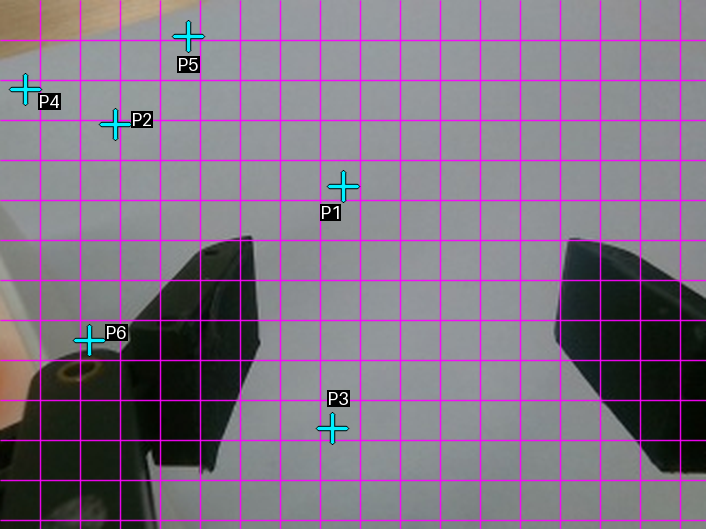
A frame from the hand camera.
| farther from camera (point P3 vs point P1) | point P1 |
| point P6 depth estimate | 21 cm |
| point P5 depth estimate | 29 cm |
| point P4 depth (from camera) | 26 cm |
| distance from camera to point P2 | 26 cm |
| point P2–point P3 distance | 19 cm |
